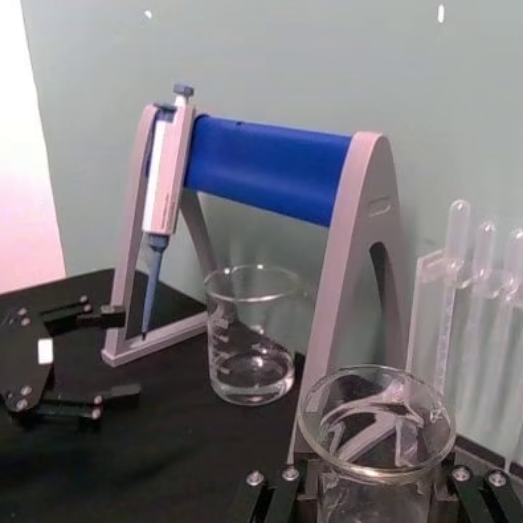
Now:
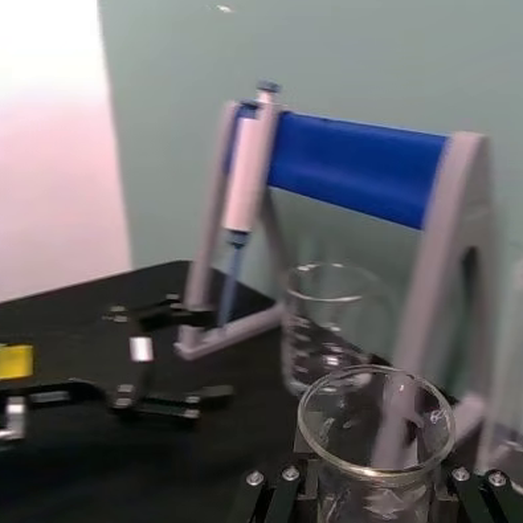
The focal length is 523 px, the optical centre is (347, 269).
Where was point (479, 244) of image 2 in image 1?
[385, 239]
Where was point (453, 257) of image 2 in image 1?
[360, 252]
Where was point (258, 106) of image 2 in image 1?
[175, 109]
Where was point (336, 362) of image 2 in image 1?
[262, 362]
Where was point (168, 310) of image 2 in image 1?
[79, 312]
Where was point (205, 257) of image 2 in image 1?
[129, 262]
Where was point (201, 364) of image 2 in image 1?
[125, 370]
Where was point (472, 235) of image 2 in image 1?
[377, 231]
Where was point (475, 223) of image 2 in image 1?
[380, 219]
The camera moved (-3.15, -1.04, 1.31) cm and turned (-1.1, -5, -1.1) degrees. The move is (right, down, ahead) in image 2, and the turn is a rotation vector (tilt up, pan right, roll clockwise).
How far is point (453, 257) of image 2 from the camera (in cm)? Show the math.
Same point in image 1: (360, 252)
Lens distortion: small
Corrected for the turn = (360, 252) rotated by (1.1, 5, 1.1) degrees = (406, 242)
Parallax in x = 406 - 453 = -47 px
Pixels from centre = 406 - 347 = 59 px
Depth = (focal length * move right - pixels from centre * move ahead) / parallax = (523 * (-3.15) - 59 * 1.31) / (-47) = (-1647.45 - 77.29) / (-47) = -1724.74 / (-47) = 36.7 cm
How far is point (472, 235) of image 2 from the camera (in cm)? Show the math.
Same point in image 1: (377, 231)
Lens distortion: small
Corrected for the turn = (377, 231) rotated by (1.1, 5, 1.1) degrees = (424, 222)
Parallax in x = 424 - 472 = -48 px
Pixels from centre = 424 - 347 = 77 px
Depth = (focal length * move right - pixels from centre * move ahead) / parallax = (523 * (-3.15) - 77 * 1.31) / (-48) = (-1647.45 - 100.87) / (-48) = -1748.32 / (-48) = 36.4 cm
